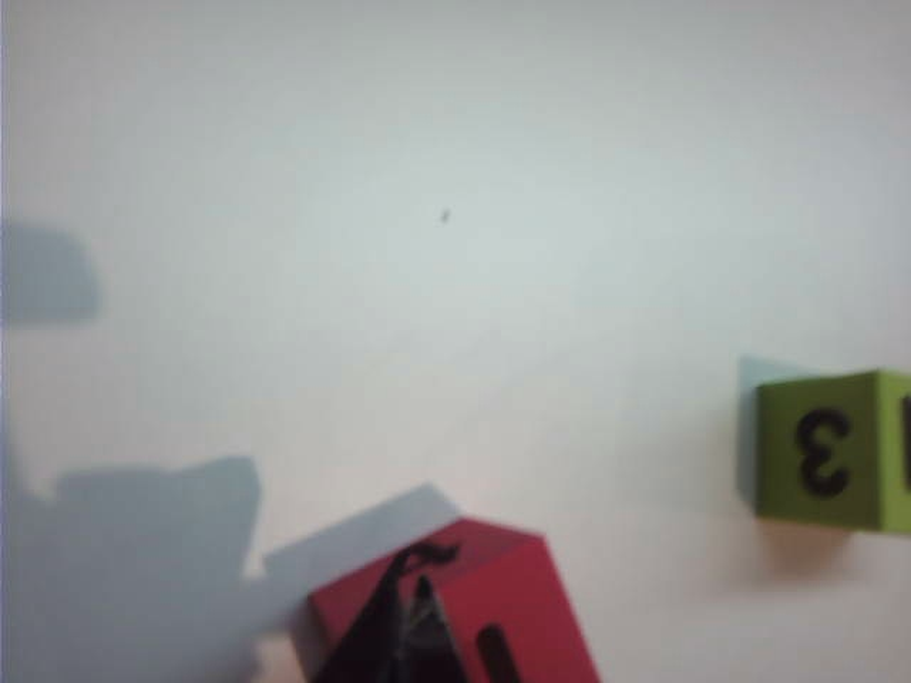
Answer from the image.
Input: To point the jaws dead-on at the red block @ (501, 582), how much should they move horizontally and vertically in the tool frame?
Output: Right: 16 mm, then down: 36 mm.
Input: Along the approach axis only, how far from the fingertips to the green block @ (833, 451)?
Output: Roughly 105 mm.
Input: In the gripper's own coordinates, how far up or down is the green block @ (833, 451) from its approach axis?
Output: Down: 55 mm.
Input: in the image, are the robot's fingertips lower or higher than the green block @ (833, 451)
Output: Lower.
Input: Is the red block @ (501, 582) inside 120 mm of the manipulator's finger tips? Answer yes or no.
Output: Yes
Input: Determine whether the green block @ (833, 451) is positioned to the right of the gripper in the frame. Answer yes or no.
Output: Yes
